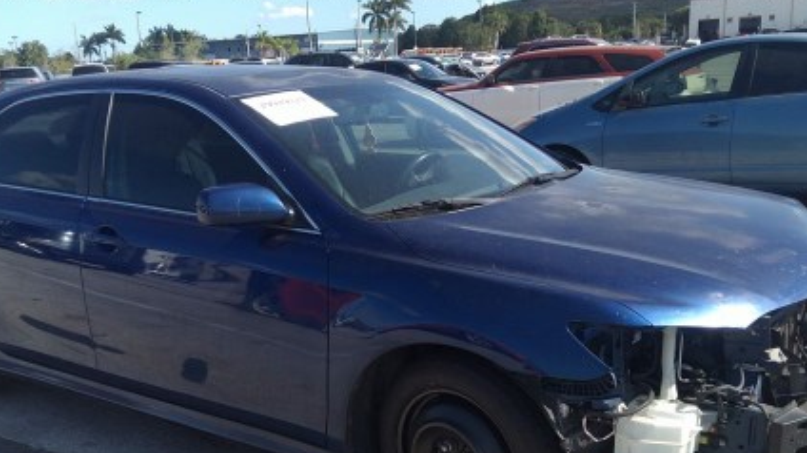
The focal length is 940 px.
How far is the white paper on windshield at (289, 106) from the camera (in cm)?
378.5
